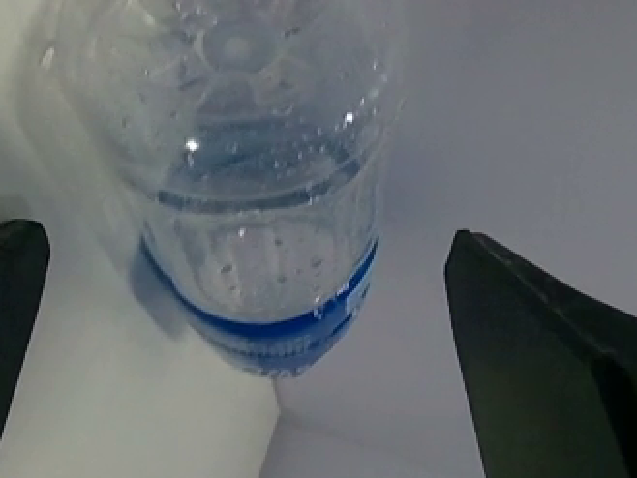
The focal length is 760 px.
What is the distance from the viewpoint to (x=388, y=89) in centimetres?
20.0

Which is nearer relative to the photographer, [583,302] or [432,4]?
[583,302]

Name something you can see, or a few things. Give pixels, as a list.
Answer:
- blue-labelled bottle (233, 134)

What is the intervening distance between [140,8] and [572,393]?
11.7cm

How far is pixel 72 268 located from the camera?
0.171 metres

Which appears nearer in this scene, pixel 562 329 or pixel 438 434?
pixel 562 329

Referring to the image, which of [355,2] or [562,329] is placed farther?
[355,2]

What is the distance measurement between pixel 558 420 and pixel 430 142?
0.132m

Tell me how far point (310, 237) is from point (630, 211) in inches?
3.73

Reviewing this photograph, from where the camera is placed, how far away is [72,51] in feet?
0.460

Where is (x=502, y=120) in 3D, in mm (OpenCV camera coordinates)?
(48, -31, 200)

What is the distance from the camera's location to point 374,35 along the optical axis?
0.595 ft

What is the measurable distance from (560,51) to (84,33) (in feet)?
0.340

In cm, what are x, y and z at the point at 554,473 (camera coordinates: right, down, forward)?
(2.9, 2.9, 9.9)

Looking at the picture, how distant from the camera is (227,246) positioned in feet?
0.666

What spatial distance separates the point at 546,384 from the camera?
0.100 m

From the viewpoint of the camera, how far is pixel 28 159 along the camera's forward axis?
0.451 ft

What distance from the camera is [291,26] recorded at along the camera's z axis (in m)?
0.178
